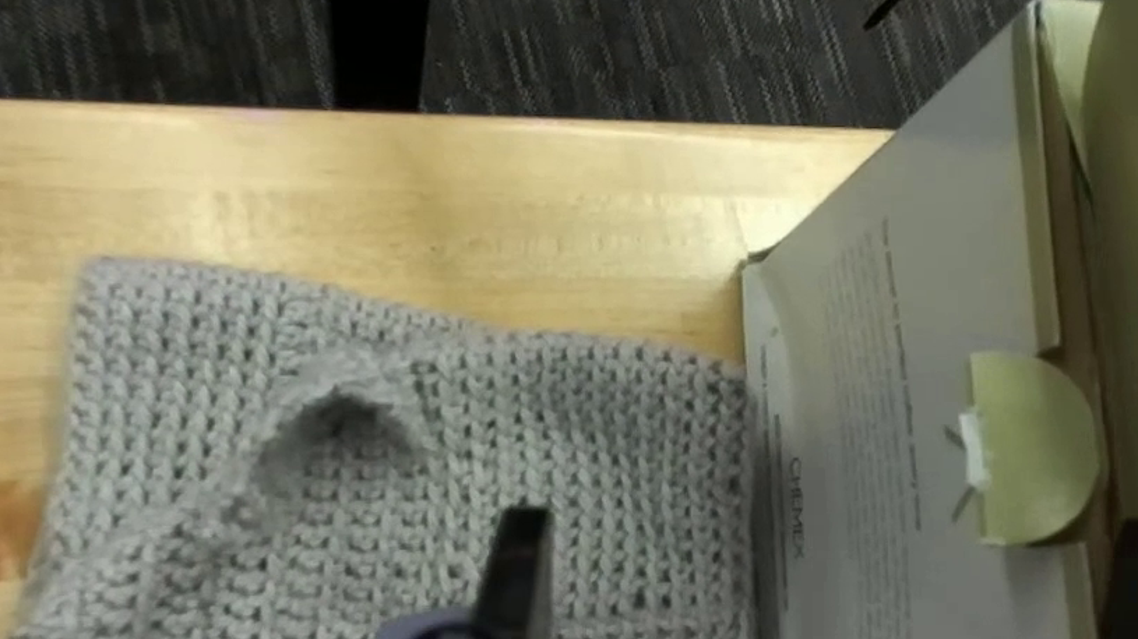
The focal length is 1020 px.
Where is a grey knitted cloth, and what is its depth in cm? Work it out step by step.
Position in the image: (422, 491)
Edges: (35, 551), (750, 551)
Size in the image = 750 − 35 = 715 px
Real size ≈ 18.2 cm
Distance from the camera = focal length × real size / size in the image = 1020 × 18.2 / 715 = 26.0 cm
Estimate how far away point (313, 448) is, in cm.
25.4
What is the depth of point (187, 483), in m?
0.263
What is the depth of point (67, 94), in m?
1.115
